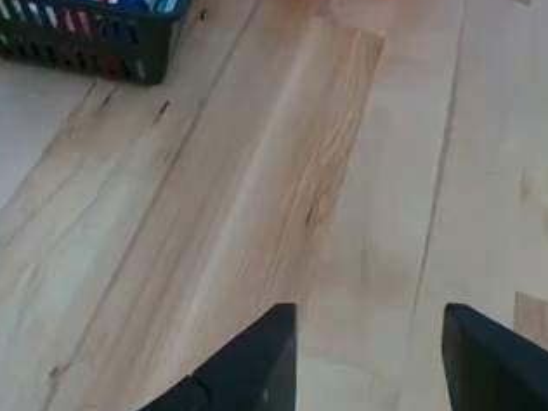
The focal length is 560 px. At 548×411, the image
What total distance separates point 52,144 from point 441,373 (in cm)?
19.4

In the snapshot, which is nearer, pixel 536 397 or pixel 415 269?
pixel 536 397

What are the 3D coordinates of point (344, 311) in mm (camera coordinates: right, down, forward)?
(29, 43, 226)

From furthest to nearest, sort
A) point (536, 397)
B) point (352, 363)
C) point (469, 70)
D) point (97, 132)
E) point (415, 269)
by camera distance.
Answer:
point (469, 70) > point (97, 132) > point (415, 269) > point (352, 363) > point (536, 397)

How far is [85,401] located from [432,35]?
27.4 cm

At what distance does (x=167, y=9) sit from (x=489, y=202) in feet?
0.609

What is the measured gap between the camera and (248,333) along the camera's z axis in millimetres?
89

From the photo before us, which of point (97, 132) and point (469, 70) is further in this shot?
point (469, 70)

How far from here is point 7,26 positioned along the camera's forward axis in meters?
0.263

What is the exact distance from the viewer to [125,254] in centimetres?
23.2

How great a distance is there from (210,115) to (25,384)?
5.72 inches

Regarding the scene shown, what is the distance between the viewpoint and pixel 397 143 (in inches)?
11.16

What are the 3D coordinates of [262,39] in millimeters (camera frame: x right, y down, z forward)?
(-5, -92, 319)

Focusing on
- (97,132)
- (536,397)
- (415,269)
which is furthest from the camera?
(97,132)

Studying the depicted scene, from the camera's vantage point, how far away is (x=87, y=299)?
0.220 m

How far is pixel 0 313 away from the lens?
213 mm

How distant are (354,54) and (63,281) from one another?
19.7cm

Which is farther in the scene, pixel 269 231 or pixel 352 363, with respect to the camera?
pixel 269 231

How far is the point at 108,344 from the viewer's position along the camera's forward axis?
210 millimetres

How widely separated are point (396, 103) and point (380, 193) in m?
0.063

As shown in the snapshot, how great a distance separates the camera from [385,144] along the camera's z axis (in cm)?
28.2

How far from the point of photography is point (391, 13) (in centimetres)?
34.6

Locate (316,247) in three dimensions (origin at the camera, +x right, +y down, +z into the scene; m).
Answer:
(0.019, 0.018, 0.242)
